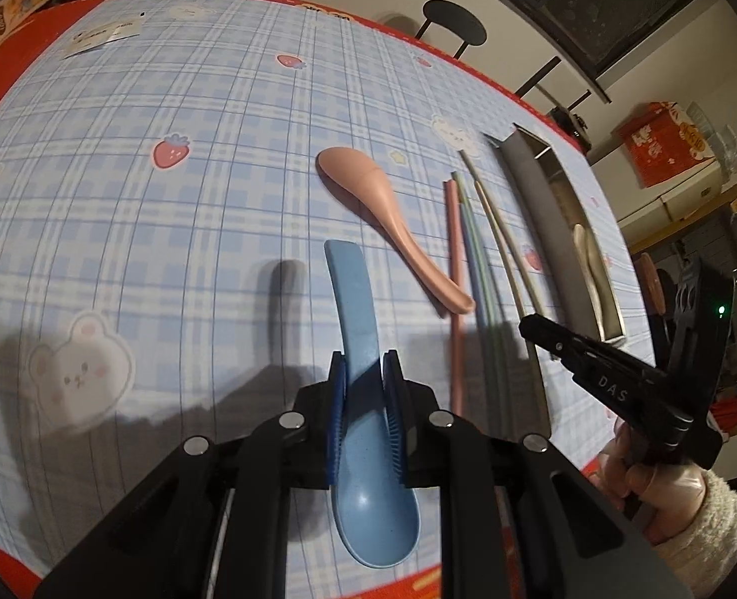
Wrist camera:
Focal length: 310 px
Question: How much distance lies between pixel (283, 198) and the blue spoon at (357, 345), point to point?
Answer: about 11.0 cm

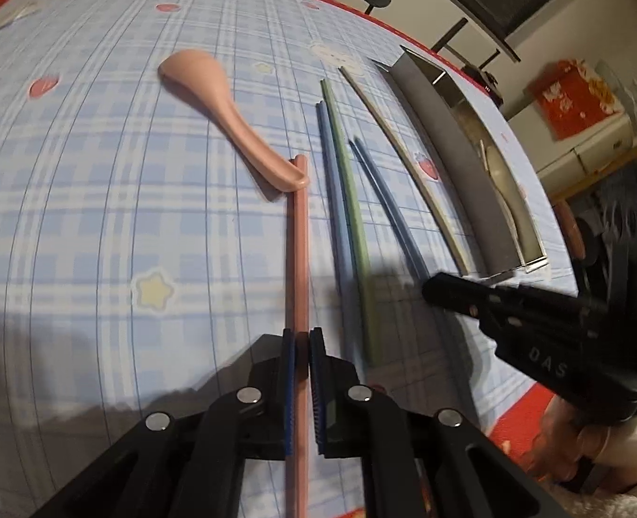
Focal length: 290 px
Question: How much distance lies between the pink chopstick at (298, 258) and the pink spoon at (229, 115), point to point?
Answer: about 9.6 cm

